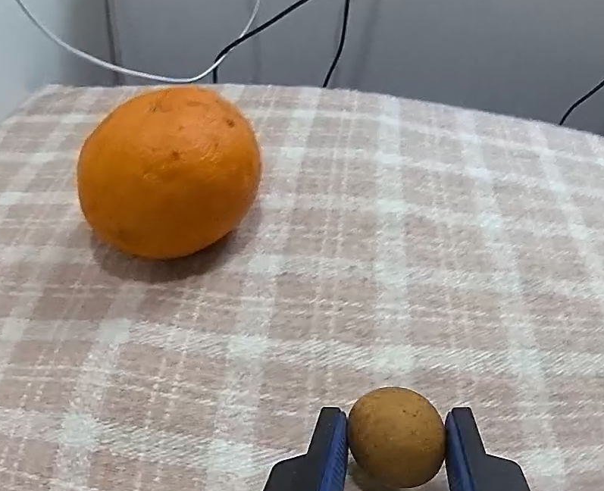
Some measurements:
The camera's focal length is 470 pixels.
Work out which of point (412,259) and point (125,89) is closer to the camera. point (412,259)
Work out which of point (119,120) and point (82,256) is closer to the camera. point (119,120)
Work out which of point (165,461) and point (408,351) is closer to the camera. point (165,461)
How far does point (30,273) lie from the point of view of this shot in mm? roughly 173 mm
